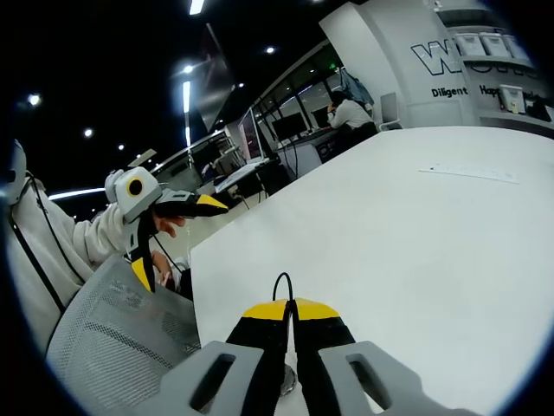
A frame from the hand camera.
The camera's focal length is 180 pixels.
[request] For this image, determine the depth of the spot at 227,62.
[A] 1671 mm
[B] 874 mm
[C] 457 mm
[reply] [C] 457 mm
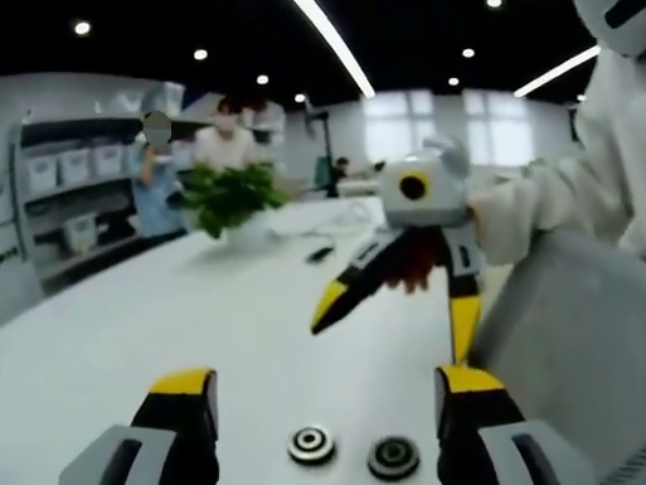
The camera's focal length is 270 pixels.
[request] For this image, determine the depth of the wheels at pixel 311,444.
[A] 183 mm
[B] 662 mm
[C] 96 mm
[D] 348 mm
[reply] [A] 183 mm
